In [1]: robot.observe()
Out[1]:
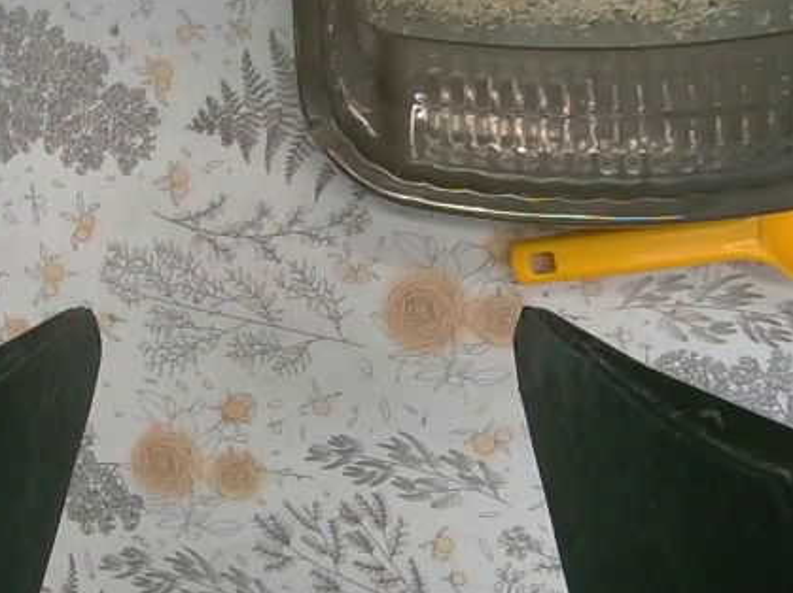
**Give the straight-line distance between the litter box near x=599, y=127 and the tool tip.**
Around 8.1 inches.

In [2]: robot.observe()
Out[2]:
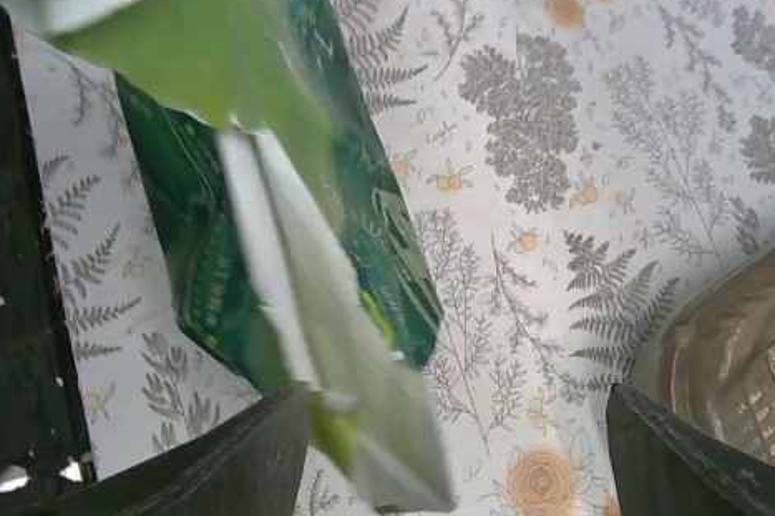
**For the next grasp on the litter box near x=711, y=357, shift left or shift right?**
Right.

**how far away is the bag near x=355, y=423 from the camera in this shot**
Around 6.7 inches.

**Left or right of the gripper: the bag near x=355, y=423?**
Left.

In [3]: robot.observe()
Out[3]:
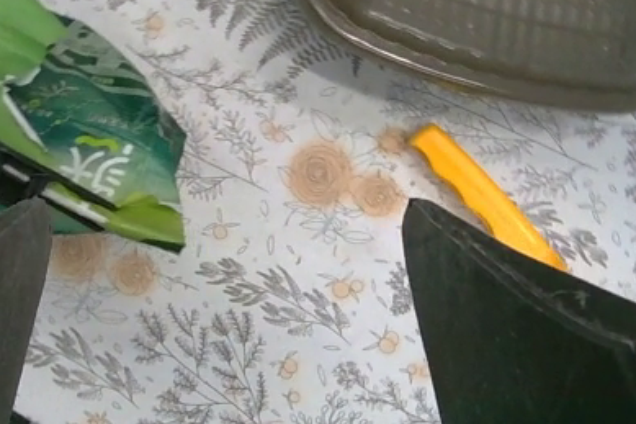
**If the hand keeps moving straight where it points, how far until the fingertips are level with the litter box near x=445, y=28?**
Around 7.9 inches.

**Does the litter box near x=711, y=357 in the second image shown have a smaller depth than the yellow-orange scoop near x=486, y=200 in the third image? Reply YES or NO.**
YES.

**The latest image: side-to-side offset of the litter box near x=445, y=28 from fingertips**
4.8 inches right.

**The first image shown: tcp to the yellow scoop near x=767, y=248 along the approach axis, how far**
Around 4.9 inches.

